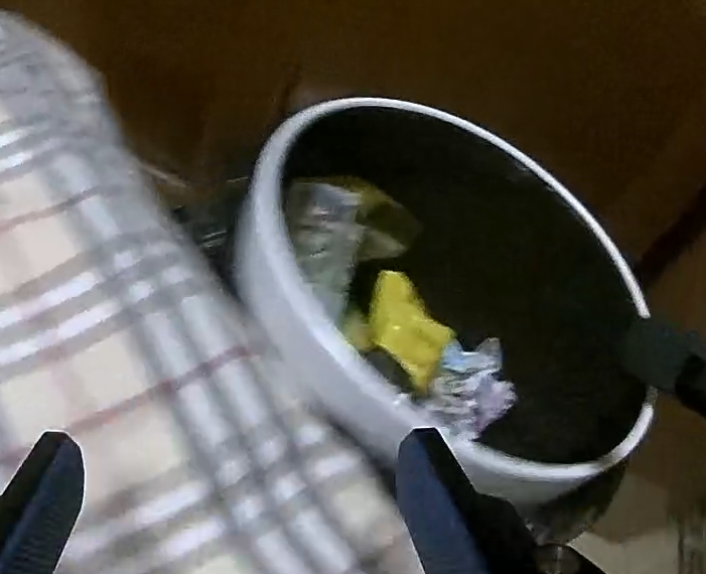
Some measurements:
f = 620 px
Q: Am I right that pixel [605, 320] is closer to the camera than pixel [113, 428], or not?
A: Nope.
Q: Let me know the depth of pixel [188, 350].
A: 7.3 in.
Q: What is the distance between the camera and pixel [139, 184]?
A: 9.0 in.
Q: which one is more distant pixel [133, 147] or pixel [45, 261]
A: Pixel [133, 147].
